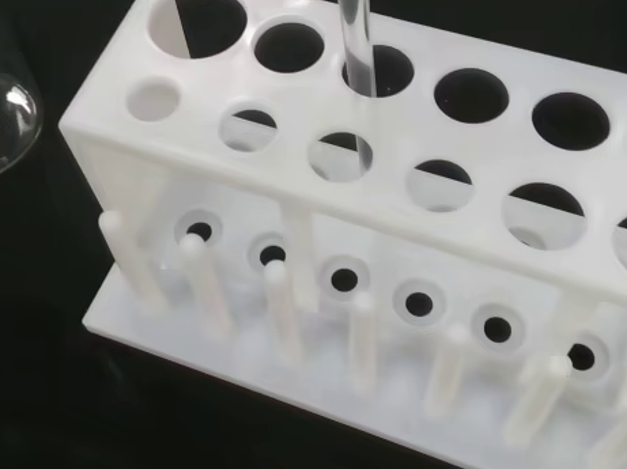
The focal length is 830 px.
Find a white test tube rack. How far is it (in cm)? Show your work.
Location: (527, 339)
Edge pixels: (373, 432), (471, 38)
Span in the image = sqrt((471 - 373)**2 + (432 - 38)**2) = 406 px
Actual span ~ 13.1 cm
Depth = focal length * actual span / span in the image = 830 * 13.1 / 406 = 26.8 cm
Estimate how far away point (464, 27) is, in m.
0.369
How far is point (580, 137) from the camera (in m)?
0.335
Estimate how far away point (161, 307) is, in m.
0.294
